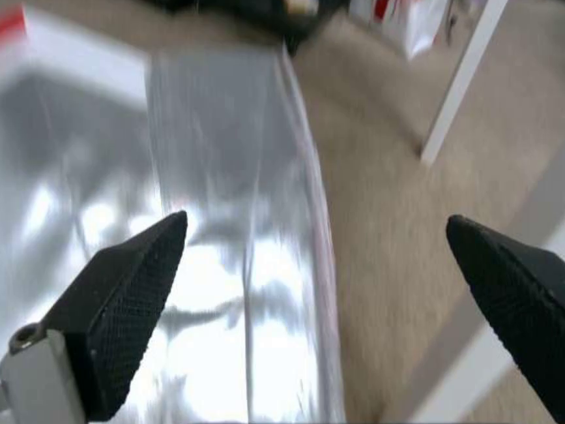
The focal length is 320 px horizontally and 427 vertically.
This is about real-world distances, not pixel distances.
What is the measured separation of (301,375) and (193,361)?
0.130 m

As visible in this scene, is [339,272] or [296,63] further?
[296,63]

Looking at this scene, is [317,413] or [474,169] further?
[474,169]

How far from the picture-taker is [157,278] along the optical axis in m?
0.092

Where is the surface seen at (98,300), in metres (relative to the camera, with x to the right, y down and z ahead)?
(-0.040, 0.015, 0.069)

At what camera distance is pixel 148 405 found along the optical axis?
341 mm

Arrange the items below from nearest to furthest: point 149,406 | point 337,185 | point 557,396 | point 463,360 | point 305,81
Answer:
point 557,396 → point 463,360 → point 149,406 → point 337,185 → point 305,81

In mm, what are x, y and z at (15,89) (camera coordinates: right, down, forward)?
(-186, -64, 220)

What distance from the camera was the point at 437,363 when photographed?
237mm

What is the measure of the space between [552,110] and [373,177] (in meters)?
0.794

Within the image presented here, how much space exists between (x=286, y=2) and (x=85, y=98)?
775mm

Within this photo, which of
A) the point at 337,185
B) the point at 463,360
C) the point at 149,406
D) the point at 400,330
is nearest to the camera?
the point at 463,360

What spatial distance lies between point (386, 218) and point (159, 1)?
2.614ft

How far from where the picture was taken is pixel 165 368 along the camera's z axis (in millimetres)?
363

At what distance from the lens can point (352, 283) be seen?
0.486 meters

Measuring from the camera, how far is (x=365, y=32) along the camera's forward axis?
1.057 meters

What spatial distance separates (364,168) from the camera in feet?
2.157

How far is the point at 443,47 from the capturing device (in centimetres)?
111.5

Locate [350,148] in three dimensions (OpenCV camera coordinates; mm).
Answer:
(150, -104, 693)

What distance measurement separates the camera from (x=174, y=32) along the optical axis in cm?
85.9

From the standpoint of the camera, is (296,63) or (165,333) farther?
(296,63)

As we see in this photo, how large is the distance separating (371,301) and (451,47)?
3.219ft

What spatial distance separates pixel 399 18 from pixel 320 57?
32.2 centimetres
